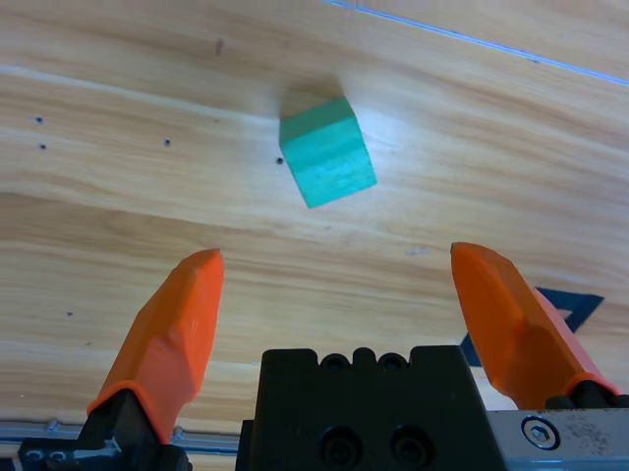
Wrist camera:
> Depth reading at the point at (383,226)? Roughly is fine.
27 centimetres
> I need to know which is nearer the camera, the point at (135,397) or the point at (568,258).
The point at (135,397)
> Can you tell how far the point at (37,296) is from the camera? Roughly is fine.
28 centimetres
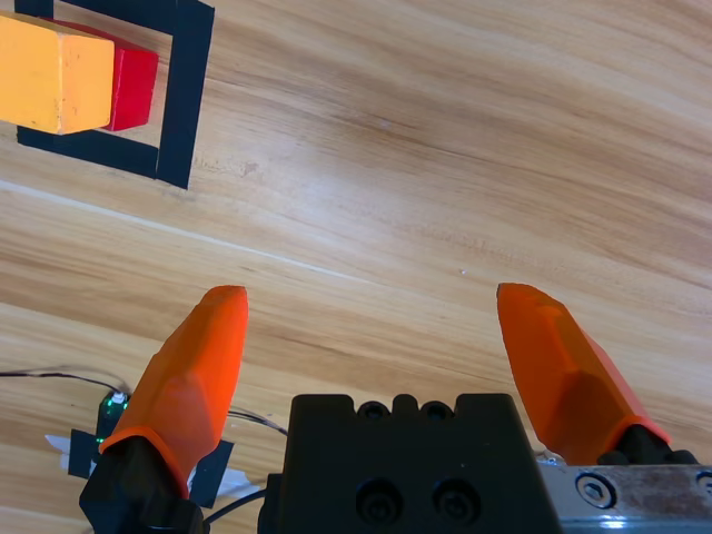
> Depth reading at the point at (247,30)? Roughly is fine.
23 centimetres
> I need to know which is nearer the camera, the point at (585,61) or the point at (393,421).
The point at (393,421)
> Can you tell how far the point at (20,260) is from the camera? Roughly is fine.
29 centimetres
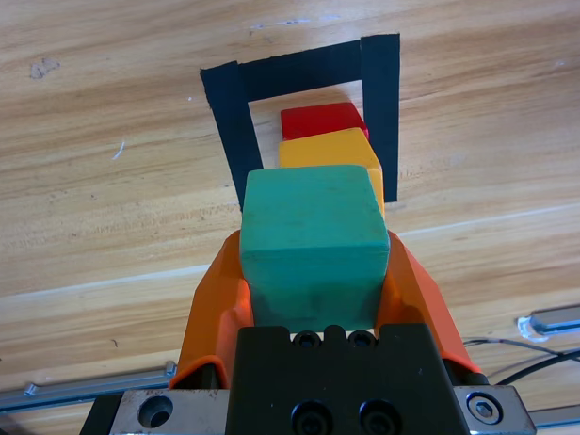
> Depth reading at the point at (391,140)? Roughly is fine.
22 centimetres
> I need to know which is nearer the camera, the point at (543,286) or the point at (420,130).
The point at (420,130)
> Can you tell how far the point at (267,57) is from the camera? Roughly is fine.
19 centimetres
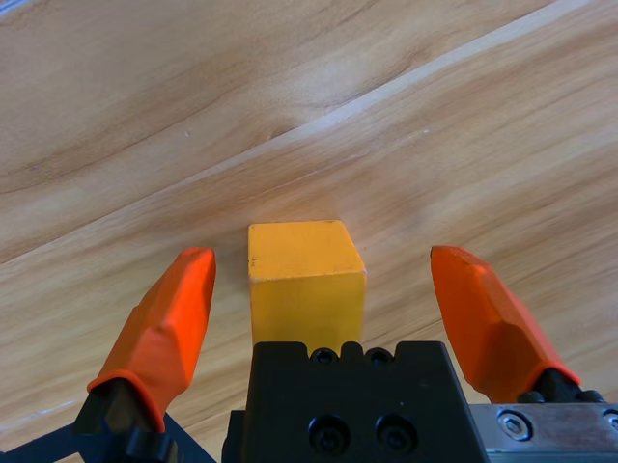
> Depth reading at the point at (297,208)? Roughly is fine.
15 centimetres
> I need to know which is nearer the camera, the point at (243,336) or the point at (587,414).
The point at (587,414)
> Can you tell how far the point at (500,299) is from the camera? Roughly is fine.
11 centimetres
